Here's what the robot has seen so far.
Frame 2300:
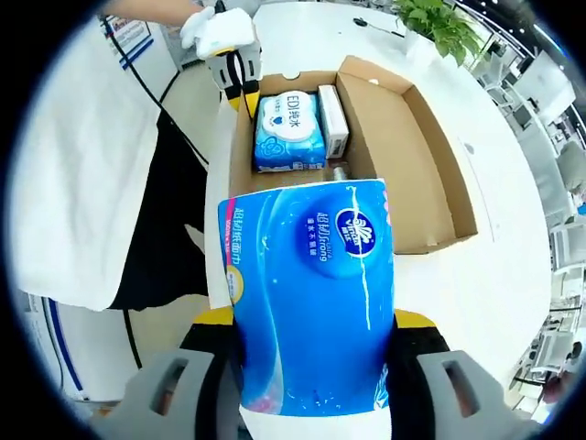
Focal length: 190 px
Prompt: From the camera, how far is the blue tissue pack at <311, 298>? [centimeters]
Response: Roughly 8.0 centimeters.

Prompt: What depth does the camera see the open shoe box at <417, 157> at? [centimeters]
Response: Roughly 24.2 centimeters.

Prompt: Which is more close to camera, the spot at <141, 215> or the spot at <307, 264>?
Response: The spot at <307, 264>.

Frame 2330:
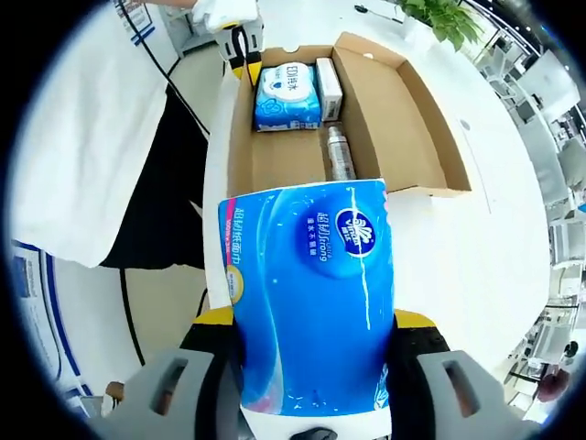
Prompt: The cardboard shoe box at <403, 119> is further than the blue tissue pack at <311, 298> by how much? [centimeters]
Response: Roughly 15.4 centimeters.

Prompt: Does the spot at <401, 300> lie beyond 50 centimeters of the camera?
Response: No.

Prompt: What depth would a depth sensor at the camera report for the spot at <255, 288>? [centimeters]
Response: Roughly 8.2 centimeters.

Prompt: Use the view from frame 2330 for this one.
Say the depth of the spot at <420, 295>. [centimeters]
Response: Roughly 25.7 centimeters.

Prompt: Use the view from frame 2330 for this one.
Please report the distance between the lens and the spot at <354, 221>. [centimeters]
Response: Roughly 8.3 centimeters.

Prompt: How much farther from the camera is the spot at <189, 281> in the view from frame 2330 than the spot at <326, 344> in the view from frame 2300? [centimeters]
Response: 92.2 centimeters.

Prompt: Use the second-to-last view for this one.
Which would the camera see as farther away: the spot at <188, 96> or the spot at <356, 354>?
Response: The spot at <188, 96>.

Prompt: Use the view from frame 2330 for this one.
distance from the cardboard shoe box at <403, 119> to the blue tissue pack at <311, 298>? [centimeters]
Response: Roughly 28.4 centimeters.

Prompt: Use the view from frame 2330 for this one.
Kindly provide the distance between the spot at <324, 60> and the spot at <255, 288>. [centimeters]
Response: Roughly 37.3 centimeters.

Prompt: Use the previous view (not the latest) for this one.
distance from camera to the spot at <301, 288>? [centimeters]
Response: Roughly 8.1 centimeters.

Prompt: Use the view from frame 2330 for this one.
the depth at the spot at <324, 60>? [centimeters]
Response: Roughly 25.4 centimeters.

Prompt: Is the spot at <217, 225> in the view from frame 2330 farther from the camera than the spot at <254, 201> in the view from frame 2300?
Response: Yes.

